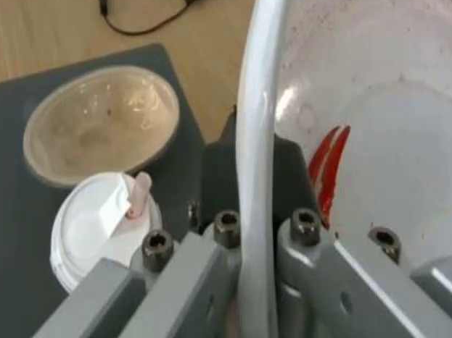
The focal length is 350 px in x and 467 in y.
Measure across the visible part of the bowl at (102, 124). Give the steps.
Actual size ≈ 21.5 cm
Opposite edges: (23, 144), (179, 105)
Apparent size = √((179 − 23)² + (144 − 105)²) = 161 px
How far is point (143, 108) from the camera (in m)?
0.550
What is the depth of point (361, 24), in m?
0.176
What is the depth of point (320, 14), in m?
0.167
